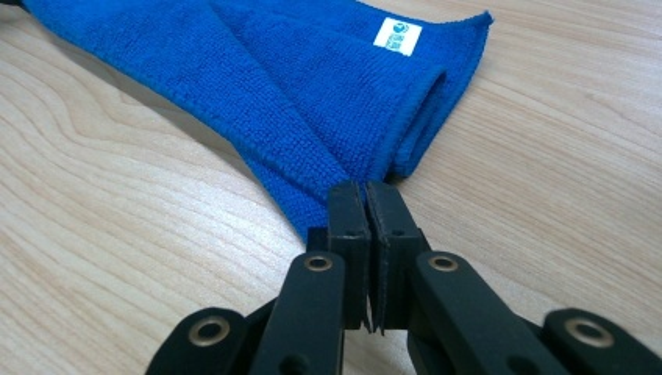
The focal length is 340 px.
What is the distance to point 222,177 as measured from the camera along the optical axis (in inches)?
5.53

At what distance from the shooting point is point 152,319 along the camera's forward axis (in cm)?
11.3

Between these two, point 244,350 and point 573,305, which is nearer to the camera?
point 244,350

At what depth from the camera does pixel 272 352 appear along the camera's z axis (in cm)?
4.9

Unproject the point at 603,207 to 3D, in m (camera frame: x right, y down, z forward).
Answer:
(0.101, 0.007, 0.124)

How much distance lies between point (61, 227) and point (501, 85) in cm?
19.9

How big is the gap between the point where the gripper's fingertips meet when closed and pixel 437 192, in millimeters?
38

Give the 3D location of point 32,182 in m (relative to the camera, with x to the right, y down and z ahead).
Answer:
(-0.128, -0.003, 0.145)

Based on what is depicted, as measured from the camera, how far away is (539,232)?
0.12 meters

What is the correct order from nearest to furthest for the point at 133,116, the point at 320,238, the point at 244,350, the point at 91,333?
the point at 244,350 < the point at 320,238 < the point at 91,333 < the point at 133,116

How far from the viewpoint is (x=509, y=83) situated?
0.16m

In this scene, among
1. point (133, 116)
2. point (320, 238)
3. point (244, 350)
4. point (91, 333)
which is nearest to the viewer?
point (244, 350)

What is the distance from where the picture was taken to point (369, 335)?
107mm

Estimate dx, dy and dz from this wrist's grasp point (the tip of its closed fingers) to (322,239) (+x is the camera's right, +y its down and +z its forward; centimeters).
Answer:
(-1.1, 0.5, -2.5)

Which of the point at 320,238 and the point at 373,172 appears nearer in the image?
the point at 320,238

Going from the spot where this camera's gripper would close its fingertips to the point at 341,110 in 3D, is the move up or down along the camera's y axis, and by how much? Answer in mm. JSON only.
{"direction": "up", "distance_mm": 40}

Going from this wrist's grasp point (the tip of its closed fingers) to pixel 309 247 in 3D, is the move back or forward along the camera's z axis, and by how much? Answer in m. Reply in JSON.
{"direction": "back", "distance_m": 0.026}

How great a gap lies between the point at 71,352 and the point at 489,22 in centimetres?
21.3

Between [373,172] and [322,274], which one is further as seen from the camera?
[373,172]

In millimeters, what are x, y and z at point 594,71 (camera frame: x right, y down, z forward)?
(125, -56, 159)

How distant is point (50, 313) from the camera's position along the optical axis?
116 millimetres

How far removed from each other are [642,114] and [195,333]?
0.19 m

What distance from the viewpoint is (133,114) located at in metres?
0.16

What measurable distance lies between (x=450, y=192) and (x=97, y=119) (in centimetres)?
16.5

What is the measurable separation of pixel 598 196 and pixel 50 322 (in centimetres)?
20.1

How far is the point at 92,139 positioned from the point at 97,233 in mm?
51

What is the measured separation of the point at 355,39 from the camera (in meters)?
0.17
